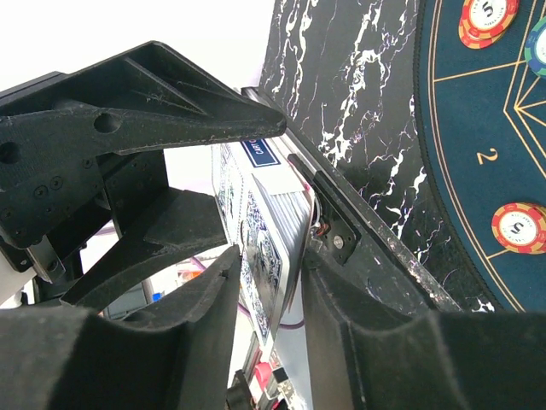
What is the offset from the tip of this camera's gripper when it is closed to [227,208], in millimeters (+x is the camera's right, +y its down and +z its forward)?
(-24, -20, 35)

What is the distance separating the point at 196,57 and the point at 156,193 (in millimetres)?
474

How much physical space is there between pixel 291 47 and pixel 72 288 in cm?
46.9

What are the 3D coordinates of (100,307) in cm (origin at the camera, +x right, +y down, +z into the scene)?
(-9.2, 5.3, 17.7)

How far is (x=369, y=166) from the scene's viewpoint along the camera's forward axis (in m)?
0.414

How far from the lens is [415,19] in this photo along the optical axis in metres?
0.320

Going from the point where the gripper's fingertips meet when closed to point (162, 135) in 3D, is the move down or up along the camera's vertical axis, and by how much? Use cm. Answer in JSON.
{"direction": "up", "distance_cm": 5.0}

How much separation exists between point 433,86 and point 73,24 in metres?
0.508

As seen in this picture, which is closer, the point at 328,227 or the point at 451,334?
the point at 451,334

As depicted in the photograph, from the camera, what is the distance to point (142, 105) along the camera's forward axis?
0.152m

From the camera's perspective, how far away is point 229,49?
611mm

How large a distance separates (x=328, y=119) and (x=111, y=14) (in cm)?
36.5

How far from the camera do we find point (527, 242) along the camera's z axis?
0.255 m

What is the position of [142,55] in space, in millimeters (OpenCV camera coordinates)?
(-63, -73, 158)

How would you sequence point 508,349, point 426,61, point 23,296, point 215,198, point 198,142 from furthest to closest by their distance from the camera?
point 23,296, point 426,61, point 215,198, point 198,142, point 508,349

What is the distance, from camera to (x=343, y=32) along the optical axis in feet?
1.345

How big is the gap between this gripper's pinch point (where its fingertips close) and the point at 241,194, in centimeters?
3.0

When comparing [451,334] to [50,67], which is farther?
[50,67]

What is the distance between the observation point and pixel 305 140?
529 millimetres

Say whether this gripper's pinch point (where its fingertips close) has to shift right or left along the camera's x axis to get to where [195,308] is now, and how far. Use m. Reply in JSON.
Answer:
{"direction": "left", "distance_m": 0.017}

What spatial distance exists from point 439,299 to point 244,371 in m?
0.809

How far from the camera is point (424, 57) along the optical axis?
1.031 ft

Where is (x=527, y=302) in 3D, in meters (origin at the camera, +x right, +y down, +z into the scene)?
(0.210, 0.078, 0.272)

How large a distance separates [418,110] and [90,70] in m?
0.297

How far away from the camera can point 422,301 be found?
1.261 feet

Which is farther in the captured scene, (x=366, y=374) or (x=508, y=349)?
(x=366, y=374)

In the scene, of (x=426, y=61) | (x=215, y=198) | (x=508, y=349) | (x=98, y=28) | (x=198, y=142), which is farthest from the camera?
(x=98, y=28)
